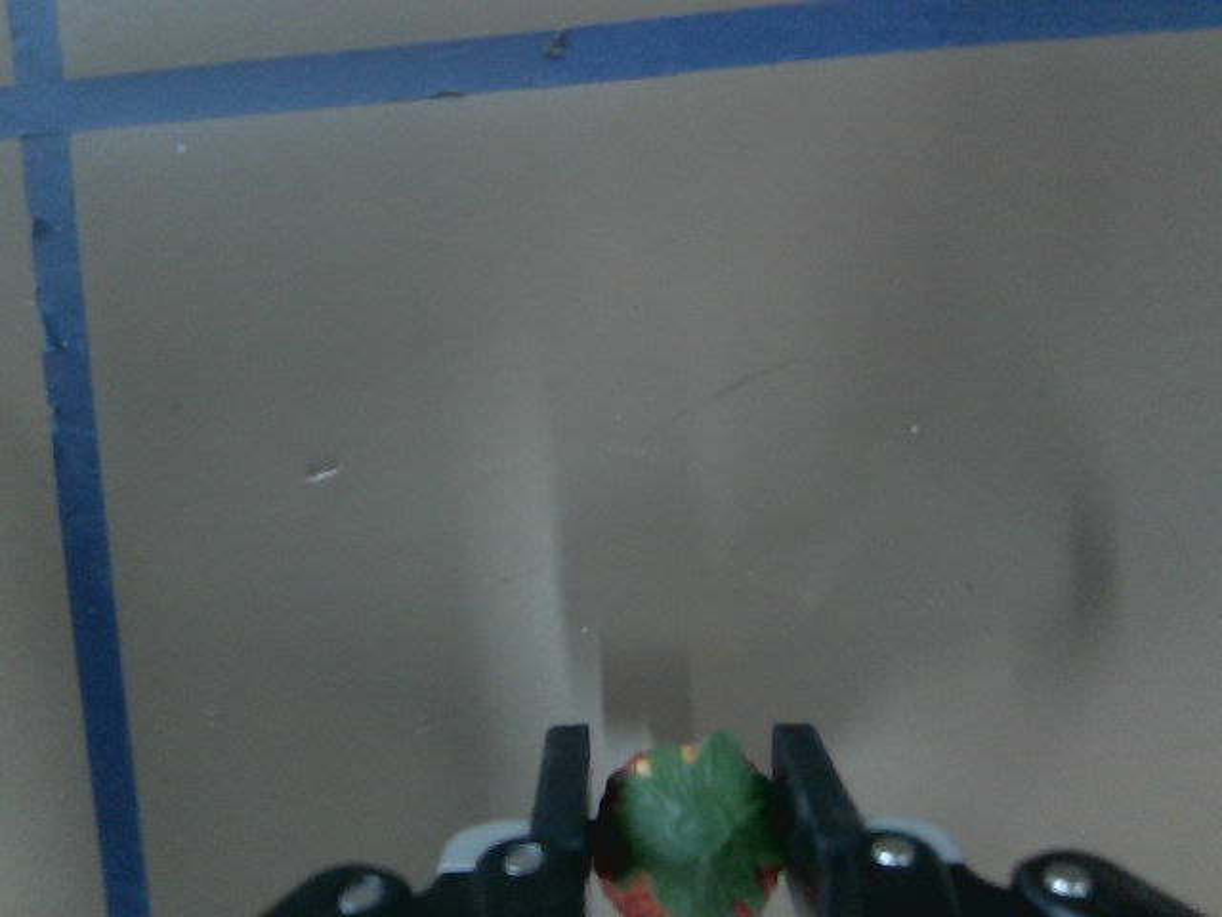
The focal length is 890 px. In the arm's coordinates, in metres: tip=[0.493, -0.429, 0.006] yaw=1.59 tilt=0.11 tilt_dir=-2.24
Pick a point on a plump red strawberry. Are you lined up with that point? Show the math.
Plump red strawberry: pixel (684, 839)
Spot straight below the gripper: (681, 780)
Error right in the image ≈ 0.001 m
Error up in the image ≈ 0.001 m
Image right, in the arm's axes = (cos(yaw), sin(yaw)) = (cos(1.59), sin(1.59)) = (-0.019, 1.000)
Image up, in the arm's axes = (-sin(yaw), cos(yaw)) = (-1.000, -0.019)
Move = error right × image right + error up × image up = 0.001 × (-0.019, 1.000) + 0.001 × (-1.000, -0.019) = (-0.001, 0.001) m
Goal = tip + move = (0.493, -0.429) + (-0.001, 0.001) = (0.492, -0.428) m
Distance to move = √((-0.001)² + 0.001²) = 0.001 m
Lined up (within 0.02 m)? 0.001 < 0.02, so yes
